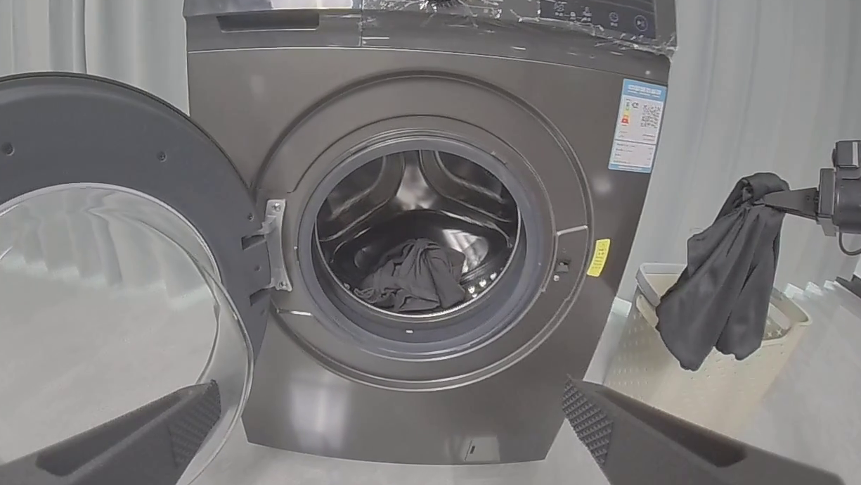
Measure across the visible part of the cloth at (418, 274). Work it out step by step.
Real size ≈ 18.7 cm
Endpoints: (364, 279), (461, 271)
Apparent size = √((461 - 364)² + (279 - 271)²) = 97 px
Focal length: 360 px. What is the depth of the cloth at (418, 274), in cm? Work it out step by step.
Depth = focal length · real size / apparent size = 360 · 18.7 / 97 = 69.4 cm
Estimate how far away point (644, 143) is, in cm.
39.9
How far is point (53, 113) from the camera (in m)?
0.21
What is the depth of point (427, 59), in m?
0.38
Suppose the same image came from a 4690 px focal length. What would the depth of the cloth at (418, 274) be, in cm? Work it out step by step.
Depth = focal length · real size / apparent size = 4690 · 18.7 / 97 = 904.2 cm
